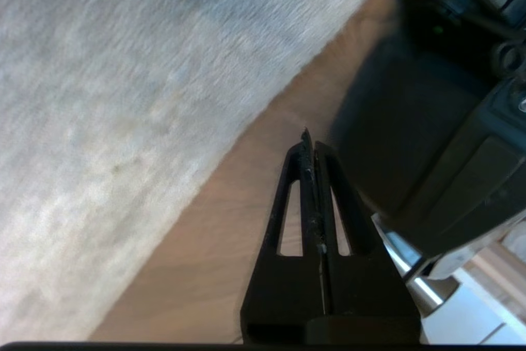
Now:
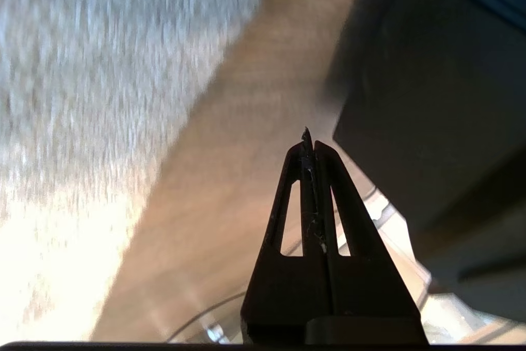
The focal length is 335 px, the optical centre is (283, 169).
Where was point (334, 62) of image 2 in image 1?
[340, 108]
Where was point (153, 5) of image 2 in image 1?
[277, 33]
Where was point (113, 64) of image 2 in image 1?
[252, 55]
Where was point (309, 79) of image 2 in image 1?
[324, 114]
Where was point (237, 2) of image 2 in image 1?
[306, 47]
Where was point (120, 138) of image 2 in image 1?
[233, 100]
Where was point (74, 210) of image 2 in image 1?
[192, 140]
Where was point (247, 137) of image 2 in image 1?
[281, 143]
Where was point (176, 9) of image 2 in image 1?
[284, 39]
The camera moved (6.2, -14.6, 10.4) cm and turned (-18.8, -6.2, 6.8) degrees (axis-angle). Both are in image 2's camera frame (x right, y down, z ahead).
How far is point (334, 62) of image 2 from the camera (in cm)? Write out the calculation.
Same point in image 1: (340, 108)
Lens distortion: small
With the camera's turn undone = (340, 108) rotated by (18.8, 6.2, -6.8) degrees = (372, -31)
Shift in y = -31 − 62 = -93 px
Pixels from centre = -31 − 169 = -200 px
Depth = (focal length × move down − pixels from centre × move ahead) / shift = (335 × (-14.6) − (-200) × 10.4) / (-93) = (-4891 − (-2080)) / (-93) = -2811 / (-93) = 30.2 cm
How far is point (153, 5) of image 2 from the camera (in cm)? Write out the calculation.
Same point in image 1: (277, 33)
Lens distortion: small
With the camera's turn undone = (277, 33) rotated by (18.8, 6.2, -6.8) degrees = (289, -121)
Shift in x = 289 − 153 = 136 px
Pixels from centre = 289 − 283 = 6 px
Depth = (focal length × move right − pixels from centre × move ahead) / shift = (335 × 6.2 − 6 × 10.4) / 136 = (2077 − 62.4) / 136 = 2014.6 / 136 = 14.8 cm
